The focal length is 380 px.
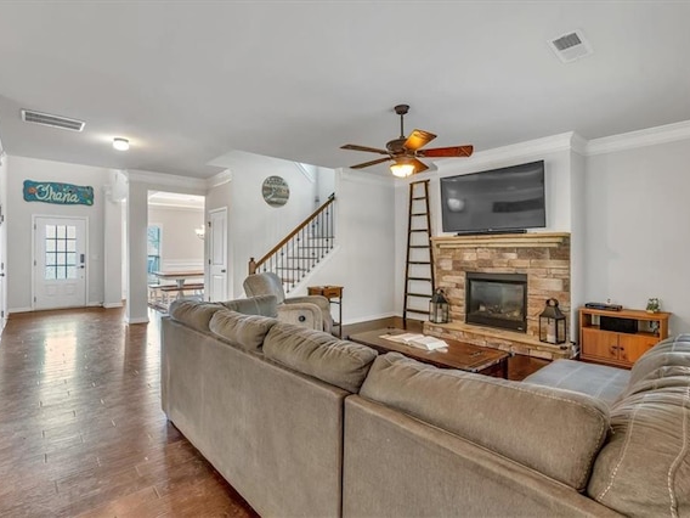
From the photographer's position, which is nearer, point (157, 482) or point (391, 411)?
point (391, 411)

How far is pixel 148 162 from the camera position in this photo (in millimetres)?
5840

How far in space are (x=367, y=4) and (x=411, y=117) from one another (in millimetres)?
1815

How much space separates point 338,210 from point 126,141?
3184 mm

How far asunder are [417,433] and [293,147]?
4.48 meters

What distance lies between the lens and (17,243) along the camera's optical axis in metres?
7.34

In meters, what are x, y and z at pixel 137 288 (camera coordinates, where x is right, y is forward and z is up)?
(-3.55, 6.41, -0.51)

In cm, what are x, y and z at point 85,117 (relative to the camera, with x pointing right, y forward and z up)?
(-267, 383, 146)

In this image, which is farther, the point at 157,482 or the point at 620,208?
the point at 620,208

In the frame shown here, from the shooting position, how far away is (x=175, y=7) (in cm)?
215

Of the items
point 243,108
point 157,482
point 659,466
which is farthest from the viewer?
point 243,108

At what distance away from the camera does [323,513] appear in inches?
53.1

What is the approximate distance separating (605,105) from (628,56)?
1004 millimetres

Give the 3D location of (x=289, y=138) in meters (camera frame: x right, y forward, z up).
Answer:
(-0.67, 4.59, 1.46)

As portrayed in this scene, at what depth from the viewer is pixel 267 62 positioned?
2.77m

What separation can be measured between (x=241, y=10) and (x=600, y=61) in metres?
2.55

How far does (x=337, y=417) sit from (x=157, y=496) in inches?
51.5

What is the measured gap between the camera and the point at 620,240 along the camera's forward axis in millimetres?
4649

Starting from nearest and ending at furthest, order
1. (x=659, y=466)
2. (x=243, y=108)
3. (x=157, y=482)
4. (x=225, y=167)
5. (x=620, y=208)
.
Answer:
(x=659, y=466) < (x=157, y=482) < (x=243, y=108) < (x=620, y=208) < (x=225, y=167)

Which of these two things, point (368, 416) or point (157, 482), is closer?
point (368, 416)

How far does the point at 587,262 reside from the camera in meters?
4.89

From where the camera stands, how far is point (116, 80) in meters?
3.02

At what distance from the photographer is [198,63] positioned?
2.77 metres
